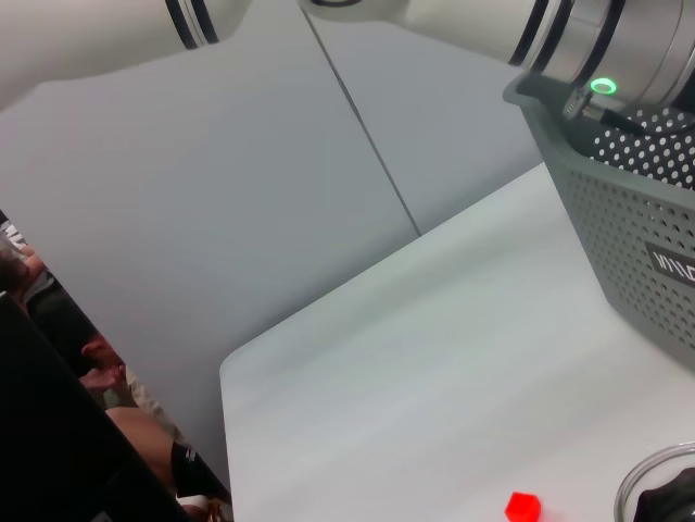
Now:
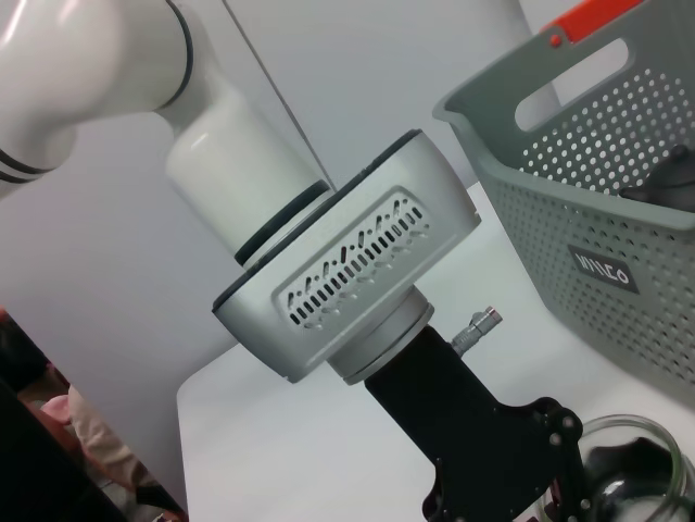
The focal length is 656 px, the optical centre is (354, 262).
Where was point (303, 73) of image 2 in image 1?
[360, 49]
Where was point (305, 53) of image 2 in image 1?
[363, 29]
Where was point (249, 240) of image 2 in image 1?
moved
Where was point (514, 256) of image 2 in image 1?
[573, 247]
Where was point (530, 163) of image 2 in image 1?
[602, 153]
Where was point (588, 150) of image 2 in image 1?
[662, 140]
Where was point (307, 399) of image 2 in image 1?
[353, 383]
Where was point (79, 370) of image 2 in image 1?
[126, 340]
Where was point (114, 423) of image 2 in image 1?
[158, 394]
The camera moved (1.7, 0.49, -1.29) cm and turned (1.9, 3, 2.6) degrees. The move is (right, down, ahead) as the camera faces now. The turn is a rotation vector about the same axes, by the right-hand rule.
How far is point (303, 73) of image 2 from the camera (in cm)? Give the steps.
Match in image 1: (360, 49)
Lens distortion: small
Corrected for the turn = (360, 49) rotated by (-1.9, -3, -2.6) degrees = (317, 73)
Disparity in x = 317 - 303 = 14 px
Pixels from centre = 317 - 354 = -37 px
Depth = (focal length * move right - pixels from centre * move ahead) / disparity = (656 * 1.7 - (-37) * (-1.29)) / 14 = (1115.2 - 47.73) / 14 = 1067.47 / 14 = 76.2 cm
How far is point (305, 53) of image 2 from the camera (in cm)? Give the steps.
Match in image 1: (363, 29)
Lens distortion: small
Corrected for the turn = (363, 29) rotated by (-1.9, -3, -2.6) degrees = (319, 54)
Disparity in x = 319 - 305 = 14 px
Pixels from centre = 319 - 354 = -35 px
Depth = (focal length * move right - pixels from centre * move ahead) / disparity = (656 * 1.7 - (-35) * (-1.29)) / 14 = (1115.2 - 45.15) / 14 = 1070.05 / 14 = 76.4 cm
